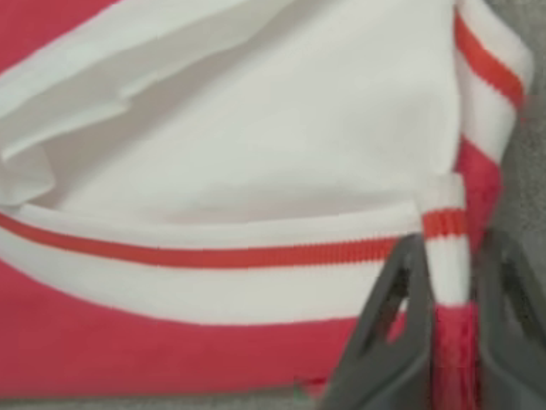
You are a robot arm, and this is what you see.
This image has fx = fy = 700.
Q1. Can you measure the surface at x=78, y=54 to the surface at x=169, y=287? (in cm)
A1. 5.2

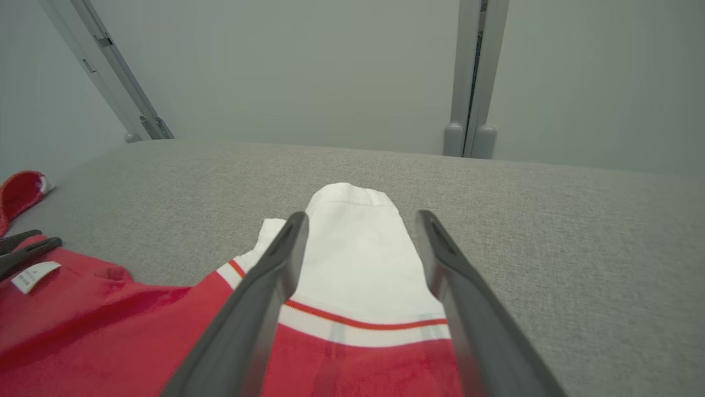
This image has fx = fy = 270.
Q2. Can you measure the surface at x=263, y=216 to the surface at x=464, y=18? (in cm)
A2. 48.5

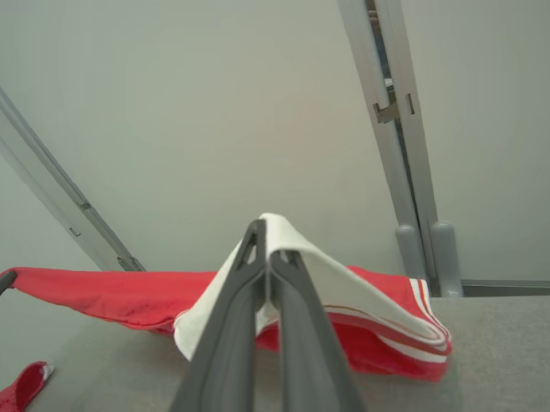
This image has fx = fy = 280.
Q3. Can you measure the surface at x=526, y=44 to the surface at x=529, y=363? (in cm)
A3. 41.3

